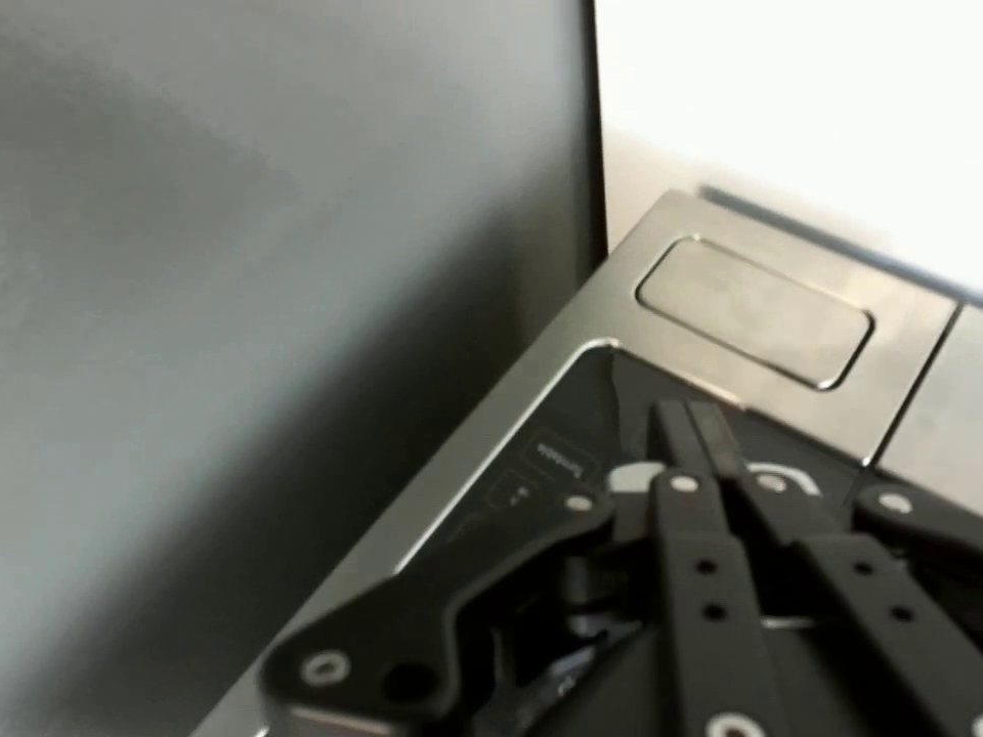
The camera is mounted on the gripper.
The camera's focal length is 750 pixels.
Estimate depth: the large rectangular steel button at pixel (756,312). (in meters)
Around 0.220 meters
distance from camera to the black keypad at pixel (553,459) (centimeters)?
Around 20.1 centimeters
